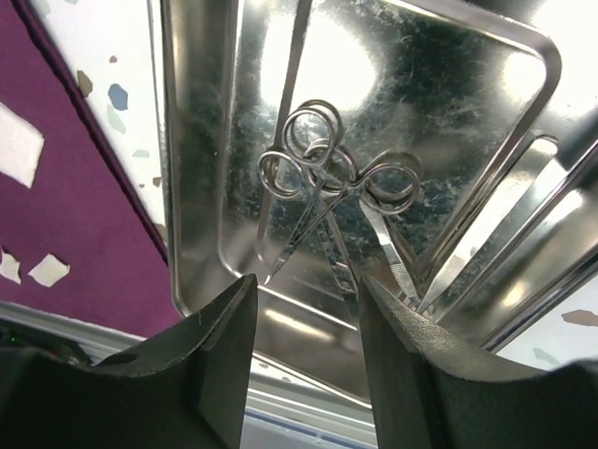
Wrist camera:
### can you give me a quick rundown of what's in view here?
a shiny metal tray holds a small pile of metal instruments, including some with looped finger handles. the tray sits on a white speckled surface, next to a purple area with a few small white pieces on it. two dark gripper fingers reach in from the bottom of the photo.

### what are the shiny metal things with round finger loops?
scissors or scissor-like clamps

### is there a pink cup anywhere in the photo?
no, there's no pink cup in view.

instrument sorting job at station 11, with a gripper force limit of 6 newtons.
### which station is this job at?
station 11

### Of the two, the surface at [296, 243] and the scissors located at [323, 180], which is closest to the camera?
The closer one is the scissors located at [323, 180].

